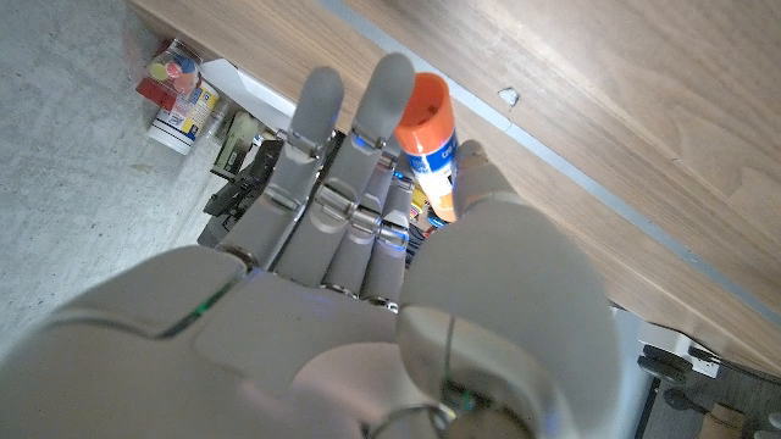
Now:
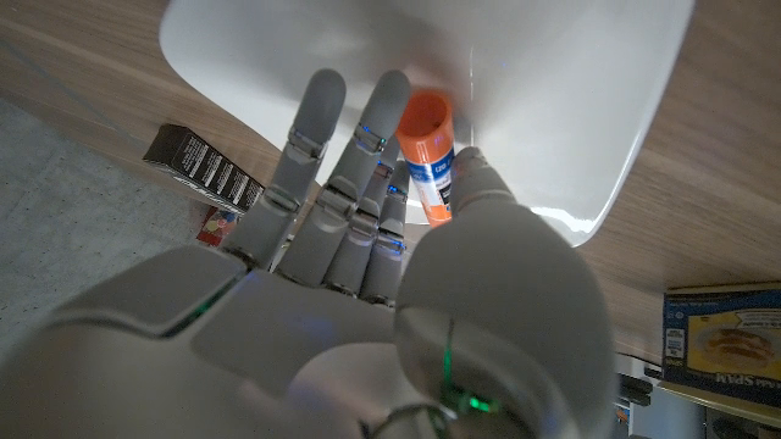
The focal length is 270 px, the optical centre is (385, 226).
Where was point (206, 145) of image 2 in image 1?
out of view
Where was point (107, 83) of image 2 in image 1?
out of view
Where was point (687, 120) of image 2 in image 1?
out of view
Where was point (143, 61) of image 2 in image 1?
out of view
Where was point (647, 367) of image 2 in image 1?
[693, 346]
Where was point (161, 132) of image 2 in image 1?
out of view
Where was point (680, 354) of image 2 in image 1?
out of view
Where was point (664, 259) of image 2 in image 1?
out of view
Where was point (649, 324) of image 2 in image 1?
out of view
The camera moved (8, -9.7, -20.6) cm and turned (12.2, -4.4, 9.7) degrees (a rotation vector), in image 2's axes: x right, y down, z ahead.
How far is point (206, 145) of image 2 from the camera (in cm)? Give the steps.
Same point in image 1: out of view, so can't triangulate
Depth ≈ 30.1 cm
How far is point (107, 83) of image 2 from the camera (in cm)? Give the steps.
Same point in image 1: out of view, so can't triangulate
Depth ≈ 24.8 cm
